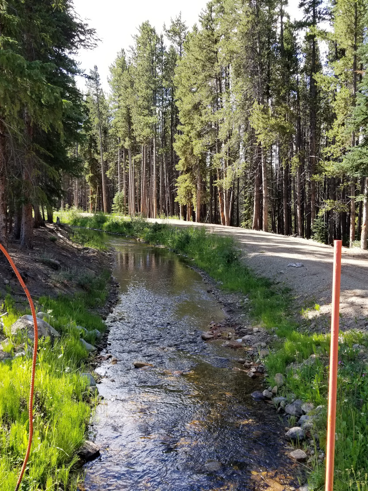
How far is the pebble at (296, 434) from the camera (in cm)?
535.2
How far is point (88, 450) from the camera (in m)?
4.887
